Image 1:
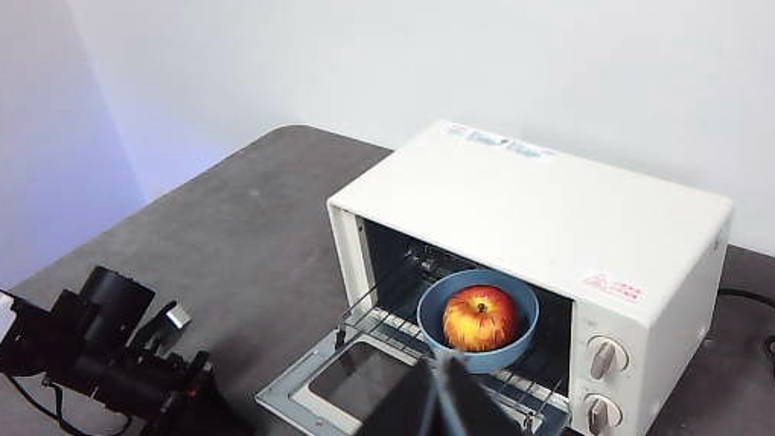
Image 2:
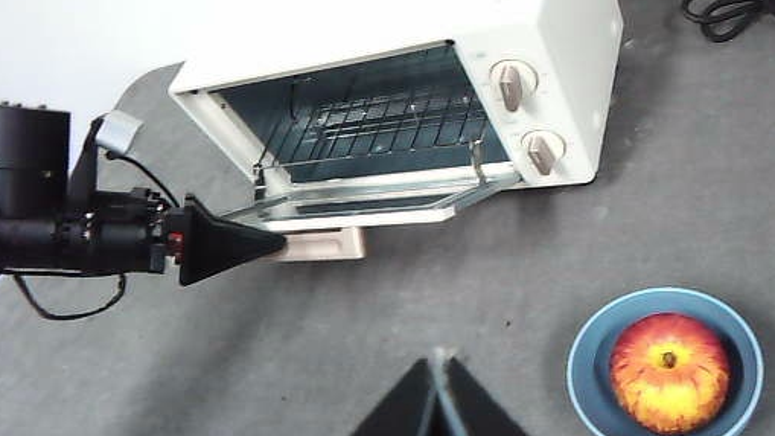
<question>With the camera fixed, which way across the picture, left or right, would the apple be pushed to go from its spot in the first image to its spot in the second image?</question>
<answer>right</answer>
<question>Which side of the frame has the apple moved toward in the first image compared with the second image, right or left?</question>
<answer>left</answer>
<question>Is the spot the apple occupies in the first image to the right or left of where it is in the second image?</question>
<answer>left</answer>
